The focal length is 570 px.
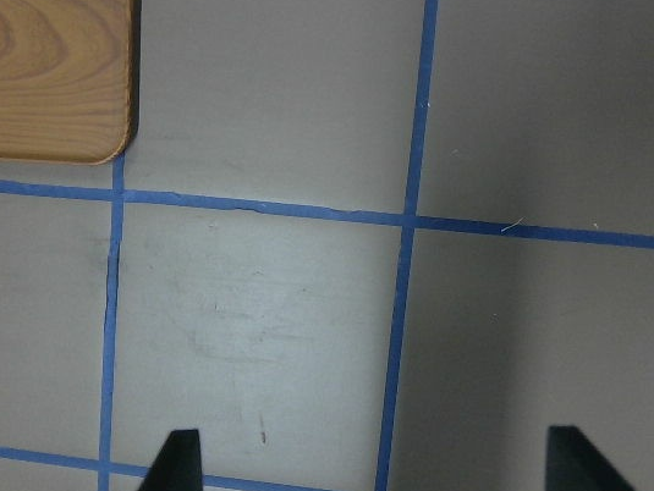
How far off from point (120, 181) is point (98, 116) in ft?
0.18

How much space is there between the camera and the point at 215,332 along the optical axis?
1.557 feet

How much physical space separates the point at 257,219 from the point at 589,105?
0.27 metres

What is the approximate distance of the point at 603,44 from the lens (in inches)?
16.67

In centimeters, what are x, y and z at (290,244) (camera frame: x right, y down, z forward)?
(-3.0, -0.1, 46.1)

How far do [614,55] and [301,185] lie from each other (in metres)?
0.26

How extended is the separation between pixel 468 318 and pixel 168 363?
0.831 ft

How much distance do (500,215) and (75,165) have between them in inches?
13.73

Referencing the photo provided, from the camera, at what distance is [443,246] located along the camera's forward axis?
0.45 metres

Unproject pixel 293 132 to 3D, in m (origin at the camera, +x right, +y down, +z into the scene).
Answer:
(-0.026, -0.090, 0.450)

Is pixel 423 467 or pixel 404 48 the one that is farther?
pixel 423 467

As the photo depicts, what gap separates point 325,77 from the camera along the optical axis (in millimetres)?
443

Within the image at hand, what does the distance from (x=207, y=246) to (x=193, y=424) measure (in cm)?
15.4

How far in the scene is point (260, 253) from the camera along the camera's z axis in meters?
0.46

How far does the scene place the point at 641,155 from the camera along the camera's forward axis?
1.412ft

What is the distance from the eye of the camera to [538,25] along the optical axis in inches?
16.75

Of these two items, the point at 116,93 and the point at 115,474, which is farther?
the point at 115,474

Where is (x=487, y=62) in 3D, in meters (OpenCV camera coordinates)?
(0.123, -0.141, 0.432)

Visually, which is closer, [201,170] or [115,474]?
[201,170]

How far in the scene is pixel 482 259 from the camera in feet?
1.48

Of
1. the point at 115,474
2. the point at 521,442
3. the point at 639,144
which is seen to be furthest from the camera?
the point at 115,474

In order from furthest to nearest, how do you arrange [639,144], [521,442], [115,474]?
1. [115,474]
2. [521,442]
3. [639,144]

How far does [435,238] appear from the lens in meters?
0.45
